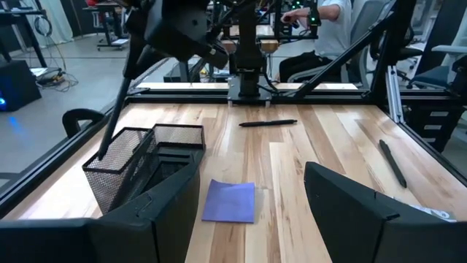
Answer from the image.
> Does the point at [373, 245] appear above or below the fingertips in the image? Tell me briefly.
The point at [373, 245] appears below the fingertips in the image.
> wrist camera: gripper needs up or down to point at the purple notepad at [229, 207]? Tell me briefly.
Direction: down.
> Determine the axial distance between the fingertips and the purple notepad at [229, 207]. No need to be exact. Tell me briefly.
Something like 21 cm.
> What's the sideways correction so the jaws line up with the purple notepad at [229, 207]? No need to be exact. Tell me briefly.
My estimate is 2 cm to the left.
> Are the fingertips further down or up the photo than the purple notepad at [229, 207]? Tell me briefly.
In the photo, the fingertips appear further up.
